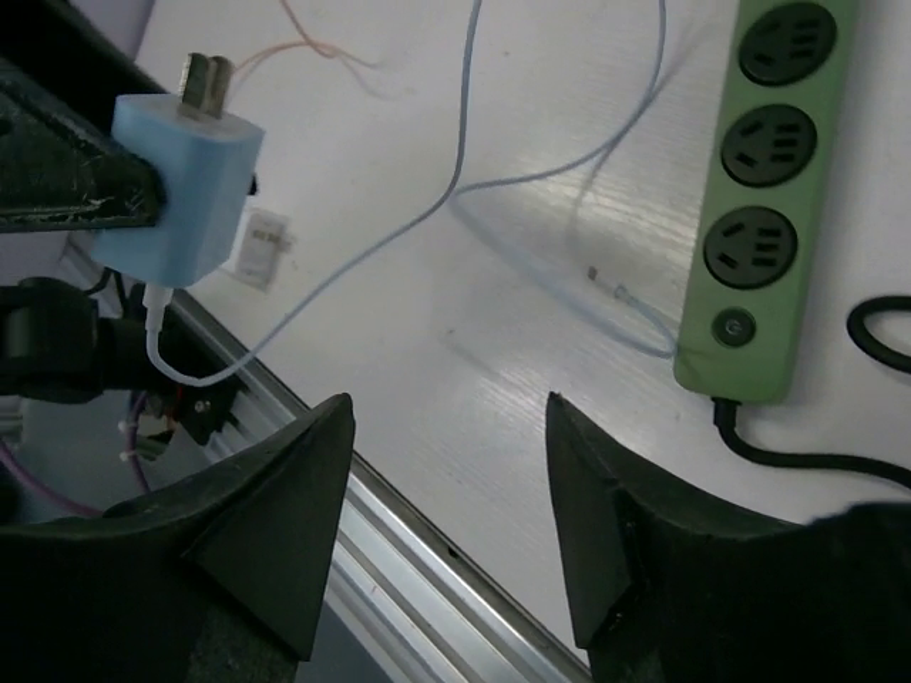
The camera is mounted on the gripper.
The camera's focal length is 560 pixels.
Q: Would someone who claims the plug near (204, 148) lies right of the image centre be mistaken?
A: Yes
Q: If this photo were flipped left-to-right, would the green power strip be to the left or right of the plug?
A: Left
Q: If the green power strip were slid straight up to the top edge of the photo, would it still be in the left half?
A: No
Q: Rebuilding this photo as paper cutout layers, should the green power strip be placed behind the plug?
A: Yes
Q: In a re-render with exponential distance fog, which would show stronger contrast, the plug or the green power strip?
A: The plug
